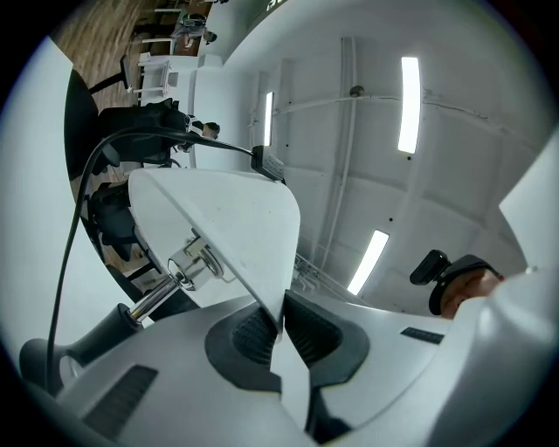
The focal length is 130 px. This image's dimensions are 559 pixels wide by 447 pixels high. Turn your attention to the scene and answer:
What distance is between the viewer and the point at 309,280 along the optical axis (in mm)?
3032

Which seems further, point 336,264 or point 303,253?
point 303,253

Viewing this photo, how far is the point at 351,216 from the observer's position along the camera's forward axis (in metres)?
2.46

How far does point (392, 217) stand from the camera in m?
1.90

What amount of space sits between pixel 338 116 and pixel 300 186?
172.3cm

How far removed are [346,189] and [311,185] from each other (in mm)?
804

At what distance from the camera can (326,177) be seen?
245.4cm

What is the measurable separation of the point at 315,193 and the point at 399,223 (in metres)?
1.76

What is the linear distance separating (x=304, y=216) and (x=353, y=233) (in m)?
1.25

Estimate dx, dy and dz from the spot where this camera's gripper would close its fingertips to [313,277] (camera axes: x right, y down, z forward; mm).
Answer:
(752, 1196, 2958)

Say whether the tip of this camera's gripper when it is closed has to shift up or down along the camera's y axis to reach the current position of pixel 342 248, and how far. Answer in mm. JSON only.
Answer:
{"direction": "down", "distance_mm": 443}

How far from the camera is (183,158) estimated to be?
2.75 meters

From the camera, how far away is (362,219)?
7.600 feet

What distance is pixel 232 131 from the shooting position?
3151mm

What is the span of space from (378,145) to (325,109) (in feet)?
4.22

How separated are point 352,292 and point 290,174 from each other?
9.728 ft

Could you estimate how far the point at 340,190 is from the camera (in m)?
2.33

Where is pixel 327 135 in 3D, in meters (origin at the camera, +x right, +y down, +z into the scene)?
(0.897, -1.804, 2.257)

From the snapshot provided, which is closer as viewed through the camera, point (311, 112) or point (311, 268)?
point (311, 112)

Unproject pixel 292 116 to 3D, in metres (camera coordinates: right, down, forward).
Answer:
(0.250, -2.702, 2.698)

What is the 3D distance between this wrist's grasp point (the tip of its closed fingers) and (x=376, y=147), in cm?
264.8

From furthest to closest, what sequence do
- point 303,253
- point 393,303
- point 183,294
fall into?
point 303,253
point 393,303
point 183,294

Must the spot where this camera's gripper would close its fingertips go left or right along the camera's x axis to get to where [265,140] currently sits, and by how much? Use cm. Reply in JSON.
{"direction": "left", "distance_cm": 36.6}

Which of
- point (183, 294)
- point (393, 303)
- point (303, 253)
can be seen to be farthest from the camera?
point (303, 253)

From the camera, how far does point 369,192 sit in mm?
2074

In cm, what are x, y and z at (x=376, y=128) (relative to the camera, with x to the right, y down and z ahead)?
(156.0, -162.2, 162.1)

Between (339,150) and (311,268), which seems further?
(311,268)
